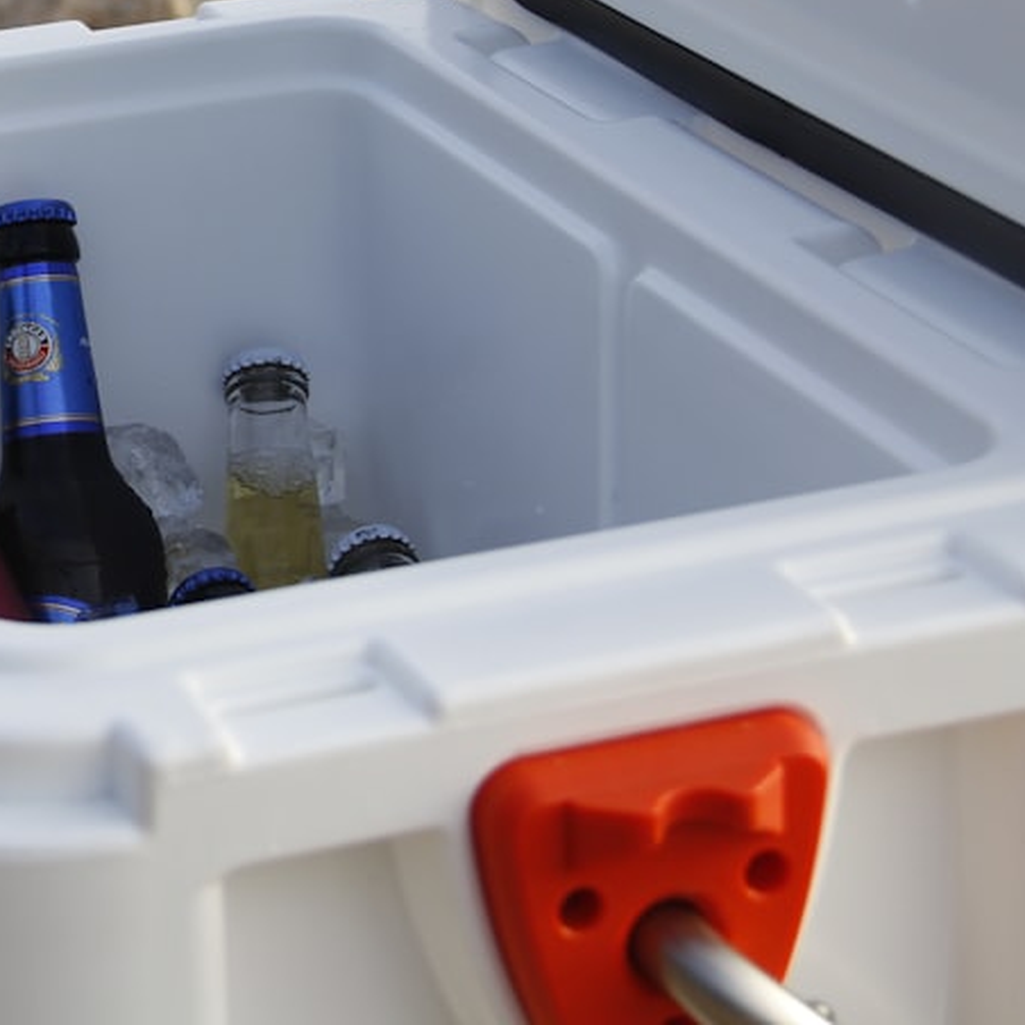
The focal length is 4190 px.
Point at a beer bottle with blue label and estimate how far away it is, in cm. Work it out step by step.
Pixel: (60, 434)
Edge pixels: (21, 202), (89, 615)
Apparent span = sqrt((89 - 21)^2 + (615 - 202)^2) = 419 px
Real span: about 15.4 cm
Distance from the camera = focal length * real span / apparent span = 4190 * 15.4 / 419 = 154.0 cm
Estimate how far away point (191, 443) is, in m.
1.656
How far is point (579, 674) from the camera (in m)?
1.125
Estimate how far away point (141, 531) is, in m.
1.585
